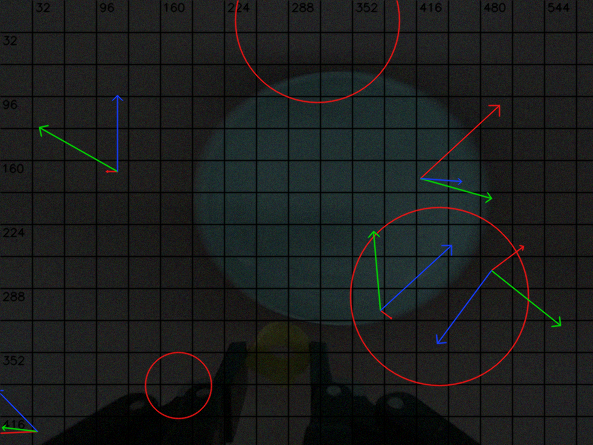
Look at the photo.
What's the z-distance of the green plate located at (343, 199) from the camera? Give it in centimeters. 27.1
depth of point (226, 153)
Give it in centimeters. 24.9
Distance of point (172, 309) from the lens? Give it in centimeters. 34.7
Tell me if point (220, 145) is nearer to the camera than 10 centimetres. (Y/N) N
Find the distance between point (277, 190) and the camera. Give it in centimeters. 27.1
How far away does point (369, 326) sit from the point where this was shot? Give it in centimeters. 33.5
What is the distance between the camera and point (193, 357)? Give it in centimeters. 37.9
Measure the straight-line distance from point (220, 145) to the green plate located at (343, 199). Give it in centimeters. 9.8
